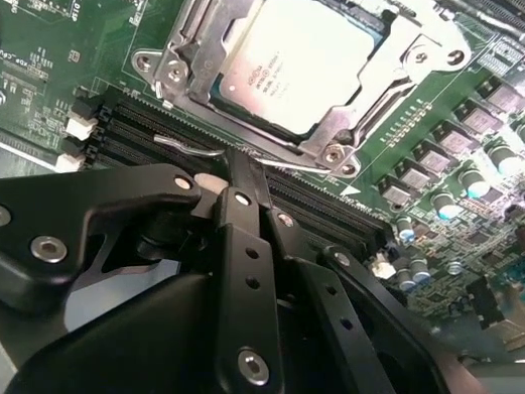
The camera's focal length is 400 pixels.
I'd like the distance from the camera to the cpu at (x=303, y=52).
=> 5.3 in.
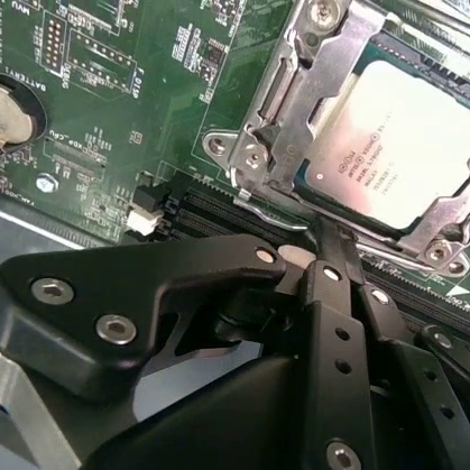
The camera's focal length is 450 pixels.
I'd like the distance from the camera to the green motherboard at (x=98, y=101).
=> 5.6 in.
